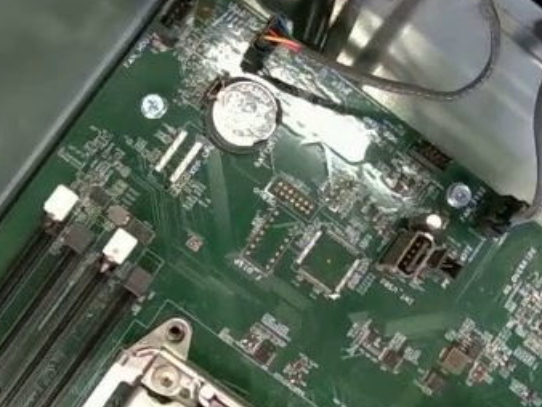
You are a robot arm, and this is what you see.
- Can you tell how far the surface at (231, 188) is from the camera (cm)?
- The depth is 19.8cm.
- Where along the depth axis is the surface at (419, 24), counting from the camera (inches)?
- I'd say 9.0in.
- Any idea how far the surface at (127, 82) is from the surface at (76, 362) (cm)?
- Roughly 8.7cm in a straight line.
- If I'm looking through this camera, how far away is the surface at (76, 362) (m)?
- Somewhere near 0.182m.
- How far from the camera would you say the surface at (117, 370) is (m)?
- 0.187m.
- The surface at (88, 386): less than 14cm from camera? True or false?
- false
